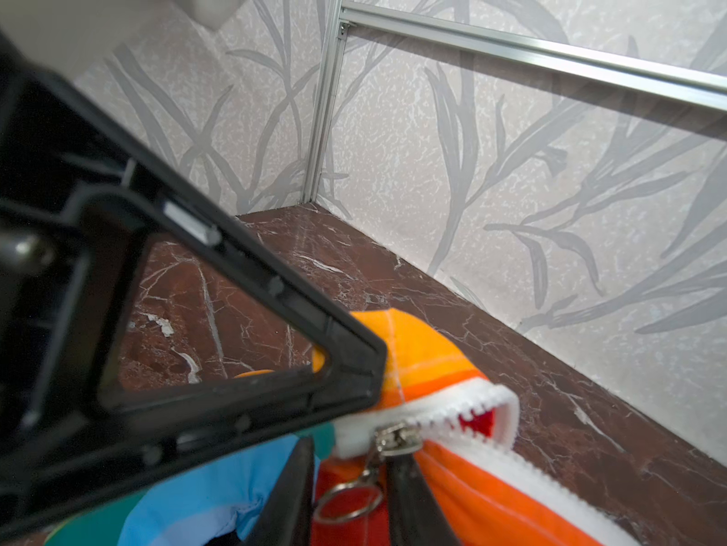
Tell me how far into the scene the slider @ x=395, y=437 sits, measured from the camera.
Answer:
Approx. 7.5 cm
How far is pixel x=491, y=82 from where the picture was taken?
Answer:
Approx. 54.4 cm
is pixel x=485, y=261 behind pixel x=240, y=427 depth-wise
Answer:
Yes
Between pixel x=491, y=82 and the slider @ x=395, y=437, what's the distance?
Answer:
Approx. 61.7 cm
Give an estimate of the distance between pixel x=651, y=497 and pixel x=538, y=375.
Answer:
Approx. 16.5 cm
